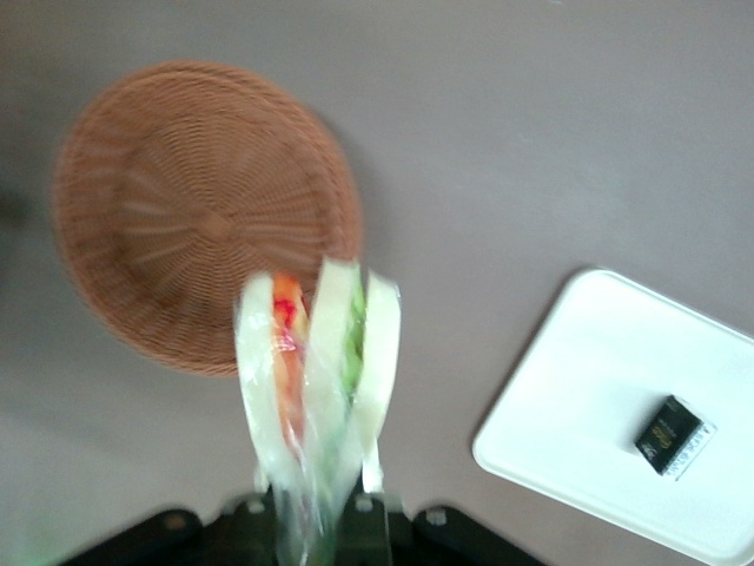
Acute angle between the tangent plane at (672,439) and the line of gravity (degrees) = 6
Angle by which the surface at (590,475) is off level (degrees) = 1
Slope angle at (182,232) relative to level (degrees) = 2
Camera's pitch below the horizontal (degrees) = 75
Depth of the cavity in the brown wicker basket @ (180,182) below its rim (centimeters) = 4.6
